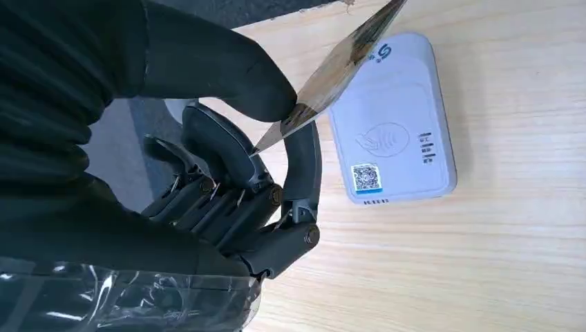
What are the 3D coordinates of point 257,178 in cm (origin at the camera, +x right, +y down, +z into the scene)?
(-1.7, 0.5, 13.8)

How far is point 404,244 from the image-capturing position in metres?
0.27

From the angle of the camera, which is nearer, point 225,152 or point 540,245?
point 225,152

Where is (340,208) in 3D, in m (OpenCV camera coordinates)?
(0.045, 0.038, 0.285)

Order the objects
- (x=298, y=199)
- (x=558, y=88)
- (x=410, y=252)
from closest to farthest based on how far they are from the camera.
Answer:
(x=298, y=199) < (x=558, y=88) < (x=410, y=252)

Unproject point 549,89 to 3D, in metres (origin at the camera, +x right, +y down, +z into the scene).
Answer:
(0.168, -0.052, 0.194)

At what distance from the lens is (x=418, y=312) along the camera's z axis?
0.28m

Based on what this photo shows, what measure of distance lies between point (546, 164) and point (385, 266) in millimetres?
151

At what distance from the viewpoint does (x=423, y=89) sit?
21.2 cm

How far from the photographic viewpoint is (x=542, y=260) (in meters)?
0.23

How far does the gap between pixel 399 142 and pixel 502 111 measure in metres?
0.07

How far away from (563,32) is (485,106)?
0.06m

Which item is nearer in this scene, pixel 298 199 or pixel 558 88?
pixel 298 199

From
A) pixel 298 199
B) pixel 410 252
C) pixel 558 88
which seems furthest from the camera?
pixel 410 252

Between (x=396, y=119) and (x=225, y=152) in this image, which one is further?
(x=396, y=119)

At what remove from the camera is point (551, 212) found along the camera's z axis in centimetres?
21.4

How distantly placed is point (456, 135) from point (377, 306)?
184 millimetres

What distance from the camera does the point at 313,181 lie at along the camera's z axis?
13.1 centimetres

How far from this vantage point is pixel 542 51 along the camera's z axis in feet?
0.62

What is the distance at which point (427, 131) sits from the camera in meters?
0.22

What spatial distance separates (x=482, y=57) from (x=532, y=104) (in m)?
0.05

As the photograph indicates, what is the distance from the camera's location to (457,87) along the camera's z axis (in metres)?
0.22

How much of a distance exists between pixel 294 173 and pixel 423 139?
132mm
